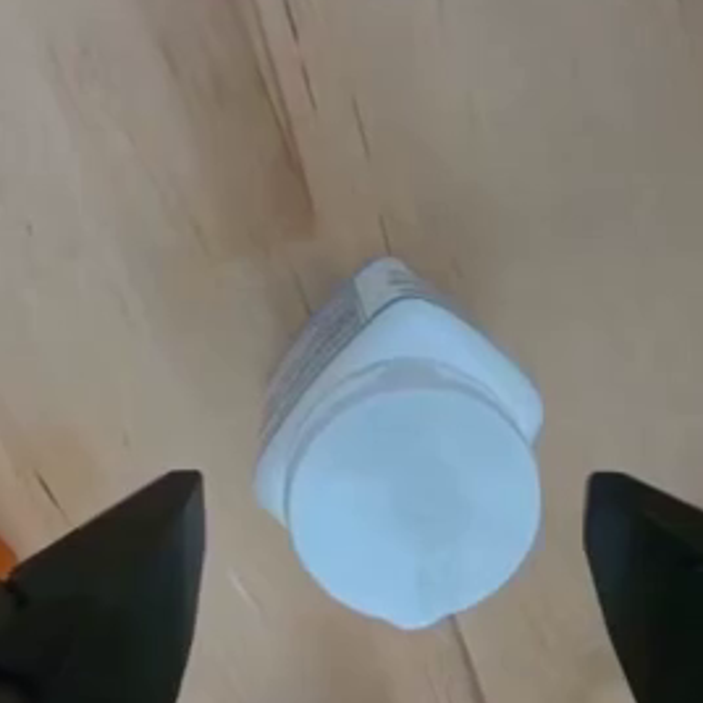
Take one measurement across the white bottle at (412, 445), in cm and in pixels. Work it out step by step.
Physical size ≈ 4.7 cm
Edges: (300, 558), (504, 354)
Size in the image = √((504 − 300)² + (558 − 354)²) = 288 px
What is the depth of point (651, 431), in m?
0.215
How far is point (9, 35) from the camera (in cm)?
18.7
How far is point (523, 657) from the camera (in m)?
0.231
